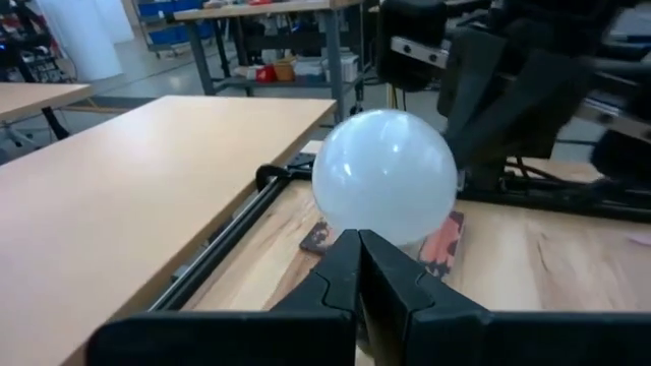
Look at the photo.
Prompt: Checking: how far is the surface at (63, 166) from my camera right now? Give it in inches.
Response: I'd estimate 32.7 in.

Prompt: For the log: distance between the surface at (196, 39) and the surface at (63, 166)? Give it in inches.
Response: ~86.8 in

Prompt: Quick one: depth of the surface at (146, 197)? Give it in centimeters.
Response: The surface at (146, 197) sits about 66.0 cm away.

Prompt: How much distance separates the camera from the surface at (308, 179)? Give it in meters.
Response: The surface at (308, 179) sits about 0.672 m away.

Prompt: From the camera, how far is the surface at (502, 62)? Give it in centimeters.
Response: The depth is 18.0 cm.

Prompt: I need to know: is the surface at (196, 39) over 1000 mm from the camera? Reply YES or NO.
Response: YES.

